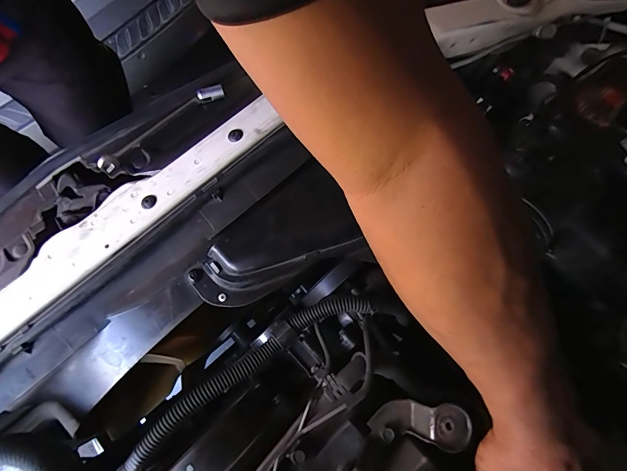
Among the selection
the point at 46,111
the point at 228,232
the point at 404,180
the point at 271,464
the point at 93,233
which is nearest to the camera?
the point at 404,180

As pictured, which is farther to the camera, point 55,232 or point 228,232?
point 55,232

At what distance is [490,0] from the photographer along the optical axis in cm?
51.5

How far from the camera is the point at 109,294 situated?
0.386 m

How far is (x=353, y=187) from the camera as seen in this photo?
0.704ft

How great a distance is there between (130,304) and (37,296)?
0.124 meters

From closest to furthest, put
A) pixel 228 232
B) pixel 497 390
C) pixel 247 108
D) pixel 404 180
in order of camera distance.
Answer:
pixel 404 180, pixel 497 390, pixel 228 232, pixel 247 108

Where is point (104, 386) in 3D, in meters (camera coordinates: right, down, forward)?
(-0.223, 0.161, 0.390)

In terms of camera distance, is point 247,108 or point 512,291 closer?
point 512,291

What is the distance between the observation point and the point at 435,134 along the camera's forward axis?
7.29 inches

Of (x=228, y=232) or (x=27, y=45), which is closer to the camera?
(x=228, y=232)

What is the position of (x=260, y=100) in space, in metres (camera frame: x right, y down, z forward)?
(-0.071, -0.180, 0.490)

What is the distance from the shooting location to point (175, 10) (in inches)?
44.96

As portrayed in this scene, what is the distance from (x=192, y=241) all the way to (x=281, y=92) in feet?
0.861

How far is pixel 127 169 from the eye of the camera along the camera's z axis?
1.565 ft

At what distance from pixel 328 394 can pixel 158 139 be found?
15.17 inches

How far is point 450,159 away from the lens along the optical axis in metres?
0.190

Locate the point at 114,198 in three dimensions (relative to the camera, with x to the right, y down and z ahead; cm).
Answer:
(-24.7, -4.6, 45.5)

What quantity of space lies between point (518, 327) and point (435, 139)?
13.3 cm

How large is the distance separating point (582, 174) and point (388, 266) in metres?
0.302

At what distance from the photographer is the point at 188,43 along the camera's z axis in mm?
1410

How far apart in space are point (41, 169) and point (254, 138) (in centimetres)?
29.1

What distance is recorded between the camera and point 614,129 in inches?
15.42
